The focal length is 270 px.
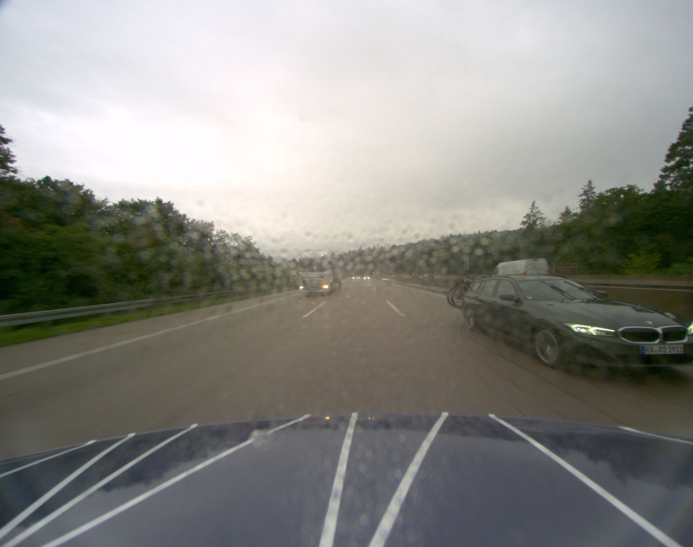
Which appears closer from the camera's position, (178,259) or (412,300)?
(412,300)

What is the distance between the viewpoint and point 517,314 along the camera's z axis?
19.0 feet

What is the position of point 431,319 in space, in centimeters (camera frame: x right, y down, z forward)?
(305, 165, 943)

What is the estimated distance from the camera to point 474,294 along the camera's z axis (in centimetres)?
865

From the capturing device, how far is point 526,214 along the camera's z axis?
78550 millimetres

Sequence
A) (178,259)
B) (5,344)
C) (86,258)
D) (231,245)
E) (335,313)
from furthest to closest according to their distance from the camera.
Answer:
1. (231,245)
2. (178,259)
3. (86,258)
4. (335,313)
5. (5,344)

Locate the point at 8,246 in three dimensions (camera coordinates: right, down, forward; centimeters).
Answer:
(-1289, -101, 1067)

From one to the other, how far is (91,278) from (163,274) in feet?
17.9

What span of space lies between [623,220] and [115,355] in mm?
65226

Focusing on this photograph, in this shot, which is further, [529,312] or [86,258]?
[86,258]

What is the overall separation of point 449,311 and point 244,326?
23.0 feet

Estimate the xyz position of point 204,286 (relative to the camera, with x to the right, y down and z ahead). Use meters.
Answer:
(-12.21, 1.15, 23.36)

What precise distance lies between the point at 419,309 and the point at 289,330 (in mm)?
6577

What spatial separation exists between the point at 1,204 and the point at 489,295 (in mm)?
19342

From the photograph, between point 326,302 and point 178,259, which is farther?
point 178,259

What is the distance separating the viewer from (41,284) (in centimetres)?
1079

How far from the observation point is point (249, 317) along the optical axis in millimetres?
11727

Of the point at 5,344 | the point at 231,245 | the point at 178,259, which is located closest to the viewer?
the point at 5,344

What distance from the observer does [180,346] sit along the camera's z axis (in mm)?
6925

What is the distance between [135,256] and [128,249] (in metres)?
1.68

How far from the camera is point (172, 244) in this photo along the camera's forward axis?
1894 cm

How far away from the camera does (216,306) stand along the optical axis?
17.0 meters

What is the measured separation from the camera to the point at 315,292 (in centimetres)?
2163
